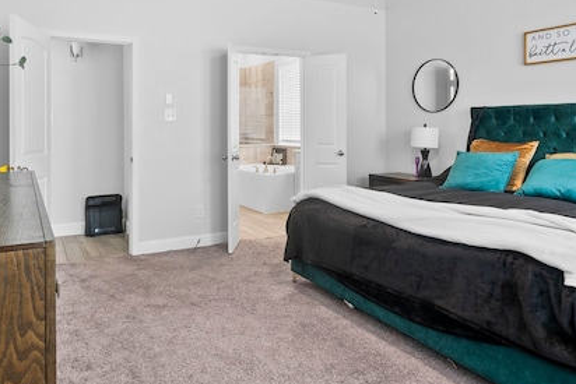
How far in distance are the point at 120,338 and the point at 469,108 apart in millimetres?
3944

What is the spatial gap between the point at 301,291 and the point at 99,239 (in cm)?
261

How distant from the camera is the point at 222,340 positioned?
8.65ft

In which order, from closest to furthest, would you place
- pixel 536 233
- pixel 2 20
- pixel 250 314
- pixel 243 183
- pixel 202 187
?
pixel 536 233 < pixel 250 314 < pixel 2 20 < pixel 202 187 < pixel 243 183

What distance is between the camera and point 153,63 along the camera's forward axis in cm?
443

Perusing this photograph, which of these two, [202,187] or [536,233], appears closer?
[536,233]

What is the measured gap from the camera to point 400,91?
18.7 feet

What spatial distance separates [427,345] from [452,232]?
1.99 ft

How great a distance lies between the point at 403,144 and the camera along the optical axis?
5.72 m

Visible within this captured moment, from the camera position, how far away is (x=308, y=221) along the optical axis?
3.32 metres

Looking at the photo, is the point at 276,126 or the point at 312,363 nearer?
the point at 312,363

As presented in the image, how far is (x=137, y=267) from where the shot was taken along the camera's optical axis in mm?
3999

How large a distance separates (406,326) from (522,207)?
3.45 ft

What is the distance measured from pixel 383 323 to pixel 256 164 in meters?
5.24

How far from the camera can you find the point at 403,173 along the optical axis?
18.2 feet

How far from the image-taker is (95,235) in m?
5.09

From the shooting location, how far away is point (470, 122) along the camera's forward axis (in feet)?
16.0

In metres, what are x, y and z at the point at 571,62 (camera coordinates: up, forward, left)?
(1.05, 4.10, -2.26)

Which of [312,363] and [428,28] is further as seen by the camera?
[428,28]

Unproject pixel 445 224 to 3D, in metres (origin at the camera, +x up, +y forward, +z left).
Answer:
(-0.16, 2.46, -0.77)

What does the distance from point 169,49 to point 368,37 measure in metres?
2.49

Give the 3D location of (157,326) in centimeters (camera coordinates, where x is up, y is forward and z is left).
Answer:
(-81, 279, 79)

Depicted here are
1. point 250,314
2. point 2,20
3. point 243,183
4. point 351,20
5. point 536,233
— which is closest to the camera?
point 536,233
